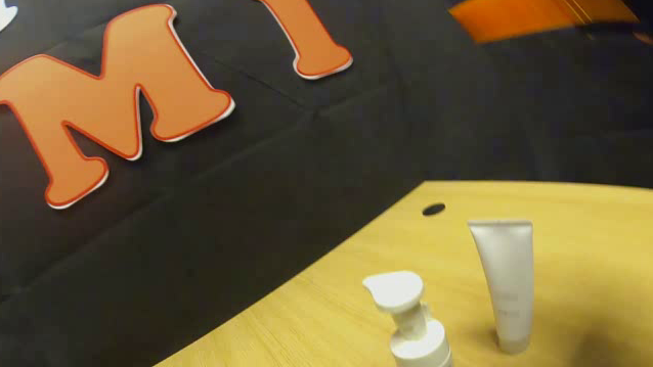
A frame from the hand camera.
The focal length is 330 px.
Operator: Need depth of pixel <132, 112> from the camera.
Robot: I'd estimate 47.4 centimetres.
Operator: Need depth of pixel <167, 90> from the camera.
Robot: I'd estimate 50.2 centimetres.
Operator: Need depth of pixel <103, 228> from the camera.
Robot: I'd estimate 45.0 centimetres.
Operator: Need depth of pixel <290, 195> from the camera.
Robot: I'd estimate 64.2 centimetres.
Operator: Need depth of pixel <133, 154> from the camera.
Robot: I'd estimate 47.9 centimetres.
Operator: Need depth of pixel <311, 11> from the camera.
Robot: I'd estimate 63.5 centimetres.
